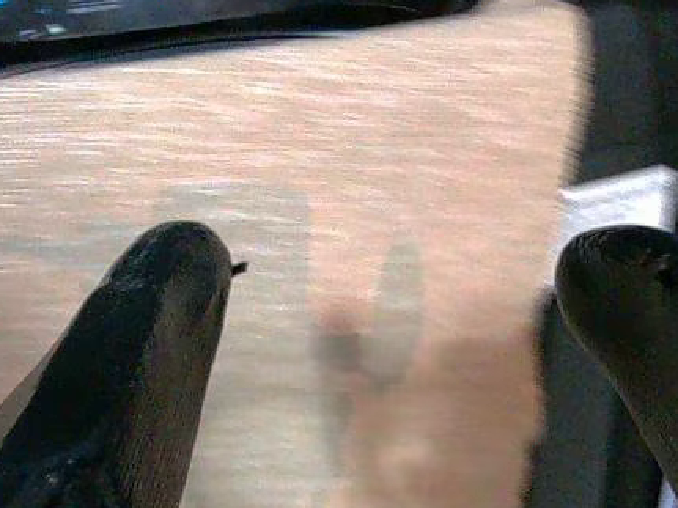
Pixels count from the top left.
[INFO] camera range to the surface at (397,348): 20.2 centimetres.
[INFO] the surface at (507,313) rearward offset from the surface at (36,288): 2.9 centimetres.
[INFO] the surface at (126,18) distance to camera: 51.1 centimetres.
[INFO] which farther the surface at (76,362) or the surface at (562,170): The surface at (562,170).
